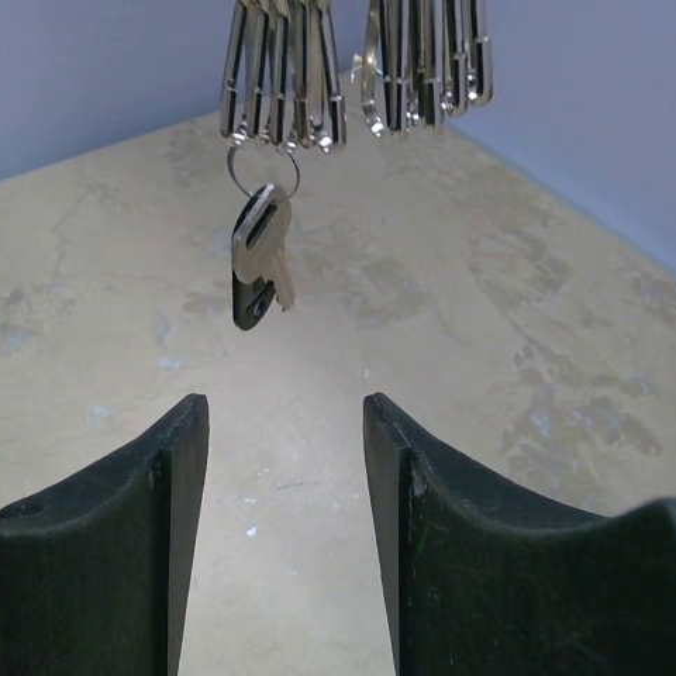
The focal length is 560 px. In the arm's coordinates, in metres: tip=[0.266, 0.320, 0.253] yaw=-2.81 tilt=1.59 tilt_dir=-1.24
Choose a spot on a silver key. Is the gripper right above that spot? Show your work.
Silver key: at (259, 238)
Spot straight below the gripper: (282, 626)
Gap right in the image ~ -0.007 m
Gap up in the image ~ 0.029 m
Image right, in the arm's axes = (cos(yaw), sin(yaw)) = (cos(-2.81), sin(-2.81)) = (-0.946, -0.326)
Image up, in the arm's axes = (-sin(yaw), cos(yaw)) = (0.326, -0.946)
Move = gap right * image right + gap up * image up = -0.007 * (-0.946, -0.326) + 0.029 * (0.326, -0.946) = (0.016, -0.025) m
New position = tip + move = (0.266, 0.320) + (0.016, -0.025) = (0.282, 0.295) m
Length of the move = sqrt(0.016**2 + (-0.025)**2) = 0.030 m
Lined up (within 0.02 m)? 0.030 >= 0.02, so no
